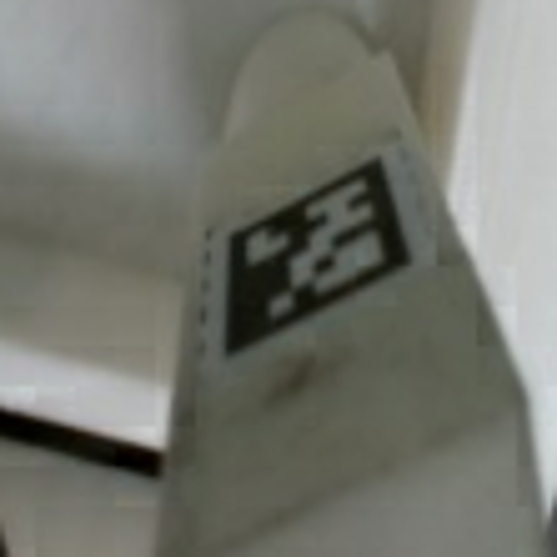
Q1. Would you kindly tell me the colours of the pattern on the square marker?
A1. Black and white

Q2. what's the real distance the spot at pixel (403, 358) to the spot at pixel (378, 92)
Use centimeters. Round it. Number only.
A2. 5

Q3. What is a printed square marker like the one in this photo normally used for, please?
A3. Visual tracking or identification by cameras

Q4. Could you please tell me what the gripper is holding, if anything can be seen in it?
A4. Nothing visible

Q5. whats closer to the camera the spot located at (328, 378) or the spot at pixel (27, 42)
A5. spot located at (328, 378)

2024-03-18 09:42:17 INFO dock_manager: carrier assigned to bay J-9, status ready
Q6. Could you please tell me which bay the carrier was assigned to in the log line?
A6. J-9

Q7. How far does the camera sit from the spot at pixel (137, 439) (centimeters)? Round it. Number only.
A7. 14

